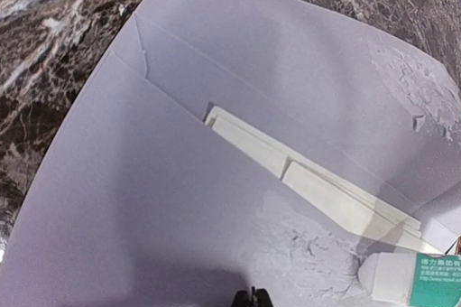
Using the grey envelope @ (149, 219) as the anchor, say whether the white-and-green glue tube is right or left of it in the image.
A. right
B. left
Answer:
A. right
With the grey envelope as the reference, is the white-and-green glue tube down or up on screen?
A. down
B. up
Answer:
A. down
